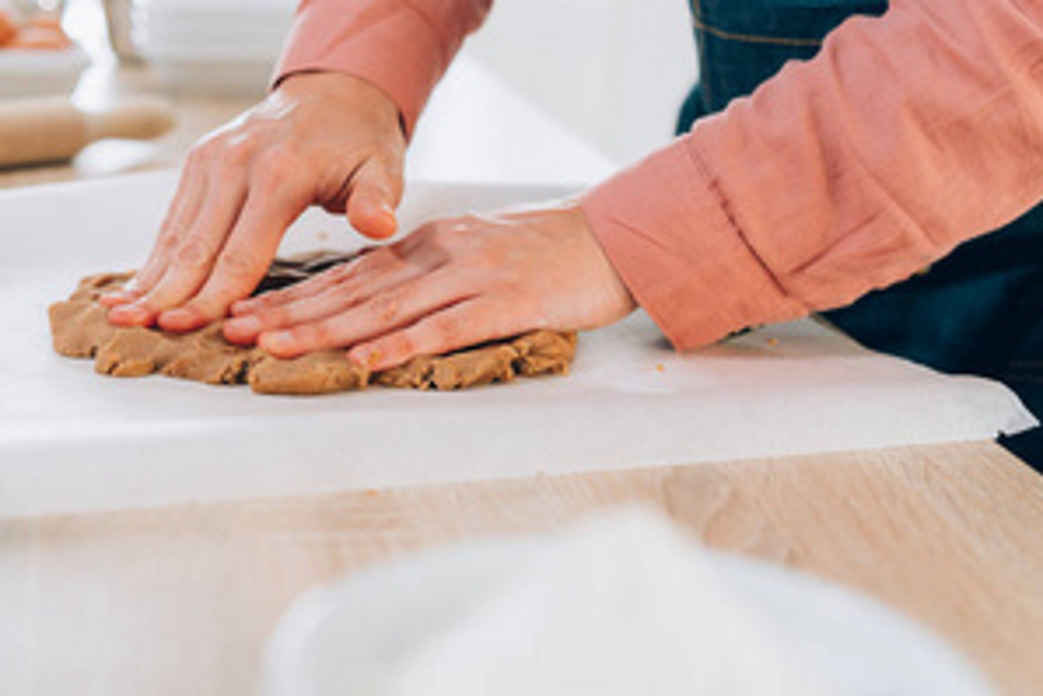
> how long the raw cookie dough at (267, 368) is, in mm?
It's 254 mm long.
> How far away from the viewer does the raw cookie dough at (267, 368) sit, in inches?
Roughly 46.5 in from the viewpoint.
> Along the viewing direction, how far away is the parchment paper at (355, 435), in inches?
I'd estimate 43.6 in.
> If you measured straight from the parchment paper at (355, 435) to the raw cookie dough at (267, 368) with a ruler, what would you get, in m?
Around 0.090 m.
